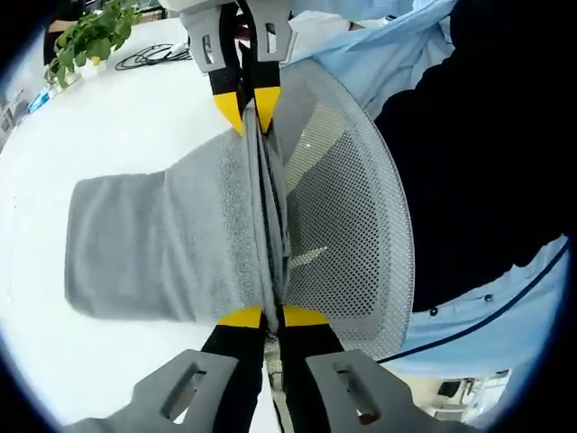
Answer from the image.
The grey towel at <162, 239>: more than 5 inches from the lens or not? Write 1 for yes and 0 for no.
1

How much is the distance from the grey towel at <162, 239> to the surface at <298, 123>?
Best guess: 9.7 inches.

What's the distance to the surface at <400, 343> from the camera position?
Maybe 4.4 inches.

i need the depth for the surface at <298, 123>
About 10.1 inches.

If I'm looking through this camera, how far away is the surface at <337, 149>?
The camera is 8.7 inches from the surface at <337, 149>.

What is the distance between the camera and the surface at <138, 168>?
The camera is 9.0 inches from the surface at <138, 168>.

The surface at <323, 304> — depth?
Looks like 7.3 inches.

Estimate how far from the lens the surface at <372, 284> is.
It's 6.2 inches away.

